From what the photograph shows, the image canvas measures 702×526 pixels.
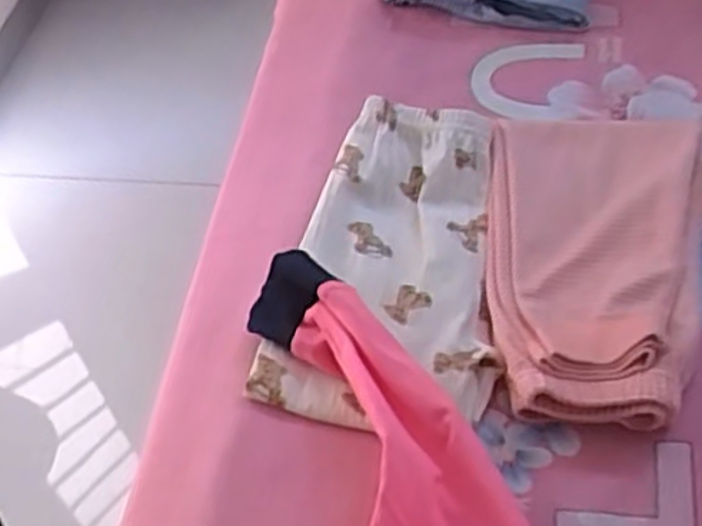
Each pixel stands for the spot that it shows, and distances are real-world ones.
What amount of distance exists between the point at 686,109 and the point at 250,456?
1.390ft

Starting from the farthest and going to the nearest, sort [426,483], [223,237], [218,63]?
1. [218,63]
2. [223,237]
3. [426,483]

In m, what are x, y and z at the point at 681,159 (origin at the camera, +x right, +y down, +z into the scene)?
(0.240, -0.075, 0.637)

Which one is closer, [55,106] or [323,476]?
[323,476]

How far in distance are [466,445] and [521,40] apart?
16.15 inches

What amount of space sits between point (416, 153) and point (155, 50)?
1004mm

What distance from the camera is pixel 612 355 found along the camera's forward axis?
1.769 feet

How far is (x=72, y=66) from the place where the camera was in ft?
5.027

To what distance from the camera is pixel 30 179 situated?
138.2 cm

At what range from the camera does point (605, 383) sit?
52.9 cm

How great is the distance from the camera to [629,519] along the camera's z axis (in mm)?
502

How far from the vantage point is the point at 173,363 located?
0.597 metres

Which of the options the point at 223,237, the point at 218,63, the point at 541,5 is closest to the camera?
the point at 223,237

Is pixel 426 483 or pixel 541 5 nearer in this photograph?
pixel 426 483

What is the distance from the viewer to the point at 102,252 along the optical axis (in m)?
1.520

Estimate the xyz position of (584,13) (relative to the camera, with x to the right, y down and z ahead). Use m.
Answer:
(0.204, -0.219, 0.762)

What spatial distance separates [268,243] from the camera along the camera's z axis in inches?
25.25

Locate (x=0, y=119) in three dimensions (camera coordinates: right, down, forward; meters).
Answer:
(-0.597, -0.245, 1.452)

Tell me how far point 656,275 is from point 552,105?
204 mm

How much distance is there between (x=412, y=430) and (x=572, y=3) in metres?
0.442

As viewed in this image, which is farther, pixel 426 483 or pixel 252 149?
pixel 252 149

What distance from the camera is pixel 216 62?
1.459m

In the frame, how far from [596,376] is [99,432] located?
1.673m
